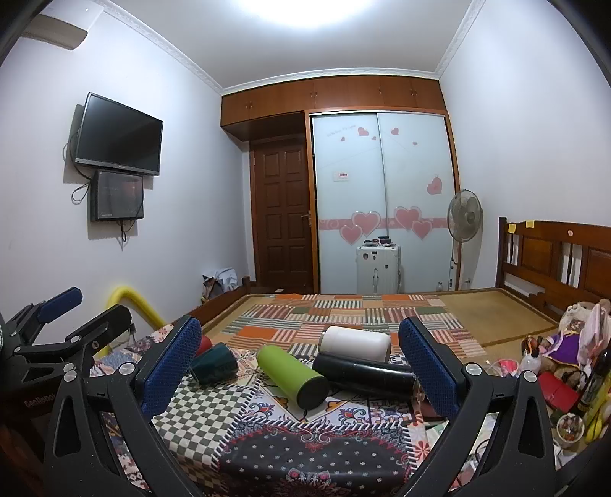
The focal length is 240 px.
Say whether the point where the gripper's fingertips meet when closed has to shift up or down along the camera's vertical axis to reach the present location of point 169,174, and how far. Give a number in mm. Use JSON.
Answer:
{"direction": "up", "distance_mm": 674}

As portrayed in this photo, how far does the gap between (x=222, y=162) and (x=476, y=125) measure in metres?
2.629

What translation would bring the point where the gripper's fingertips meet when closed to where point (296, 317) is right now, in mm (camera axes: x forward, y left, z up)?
(1087, 14, -298)

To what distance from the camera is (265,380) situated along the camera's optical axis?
1.387 feet

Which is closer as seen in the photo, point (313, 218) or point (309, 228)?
point (313, 218)

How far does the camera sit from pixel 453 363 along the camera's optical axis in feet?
0.230

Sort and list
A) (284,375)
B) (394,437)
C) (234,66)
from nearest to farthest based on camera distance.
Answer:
(394,437)
(284,375)
(234,66)

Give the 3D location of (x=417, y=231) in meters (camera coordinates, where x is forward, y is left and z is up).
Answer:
(2.118, -1.162, 0.223)

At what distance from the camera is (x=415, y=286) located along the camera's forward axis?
7.148ft

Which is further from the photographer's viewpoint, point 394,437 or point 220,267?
point 220,267

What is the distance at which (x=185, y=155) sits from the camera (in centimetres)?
179.4

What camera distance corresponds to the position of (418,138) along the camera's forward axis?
1.968m

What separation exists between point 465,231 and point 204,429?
79.35 inches

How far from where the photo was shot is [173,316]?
1659mm

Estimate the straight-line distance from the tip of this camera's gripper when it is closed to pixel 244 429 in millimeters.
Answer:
287

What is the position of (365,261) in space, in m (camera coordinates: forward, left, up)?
(1.927, -0.556, -0.059)

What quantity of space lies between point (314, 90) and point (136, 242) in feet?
7.294

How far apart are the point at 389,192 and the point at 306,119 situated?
113.4 centimetres

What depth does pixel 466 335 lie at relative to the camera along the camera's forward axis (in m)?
0.792

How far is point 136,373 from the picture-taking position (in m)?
0.062

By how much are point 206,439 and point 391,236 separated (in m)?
2.245

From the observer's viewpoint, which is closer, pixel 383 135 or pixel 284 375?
pixel 284 375

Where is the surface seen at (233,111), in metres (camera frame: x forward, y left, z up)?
(2.300, 0.761, 1.647)

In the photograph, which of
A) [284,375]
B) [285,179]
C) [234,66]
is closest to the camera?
[284,375]

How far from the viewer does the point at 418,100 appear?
6.139 ft

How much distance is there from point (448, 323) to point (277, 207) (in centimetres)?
248.6

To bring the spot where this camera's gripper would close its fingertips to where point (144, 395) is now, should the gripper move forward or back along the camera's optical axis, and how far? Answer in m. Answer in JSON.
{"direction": "back", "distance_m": 0.072}
